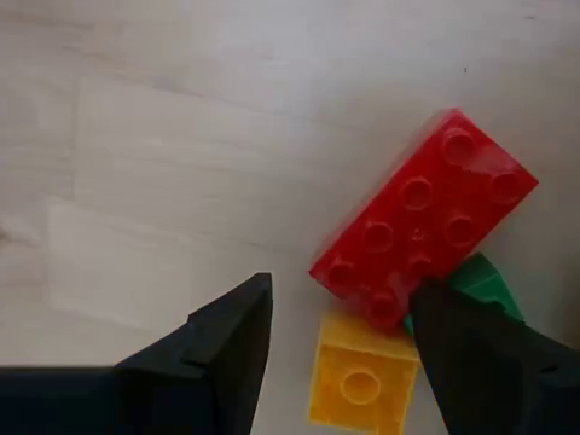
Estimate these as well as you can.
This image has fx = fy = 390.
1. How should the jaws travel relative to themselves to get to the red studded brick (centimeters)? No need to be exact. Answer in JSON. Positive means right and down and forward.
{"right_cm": 2, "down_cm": -2, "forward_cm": 1}
